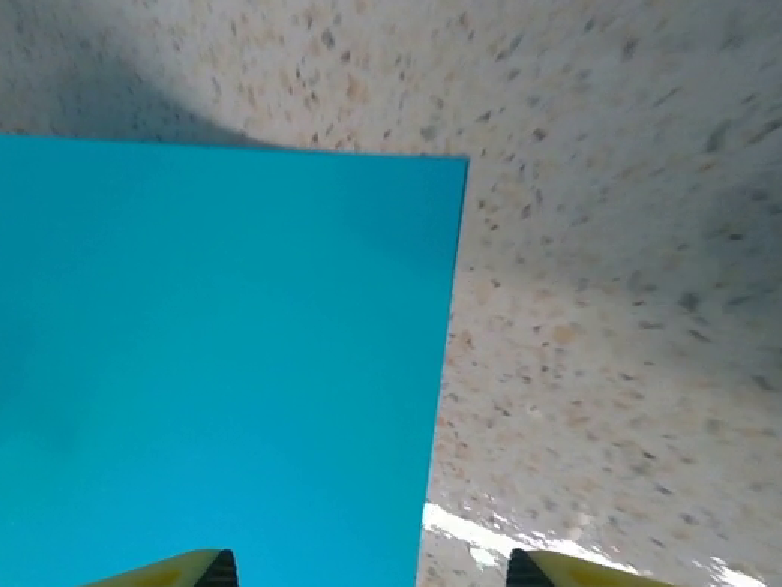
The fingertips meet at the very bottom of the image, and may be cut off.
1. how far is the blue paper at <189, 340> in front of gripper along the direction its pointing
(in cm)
9.7
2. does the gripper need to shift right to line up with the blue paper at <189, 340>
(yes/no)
no
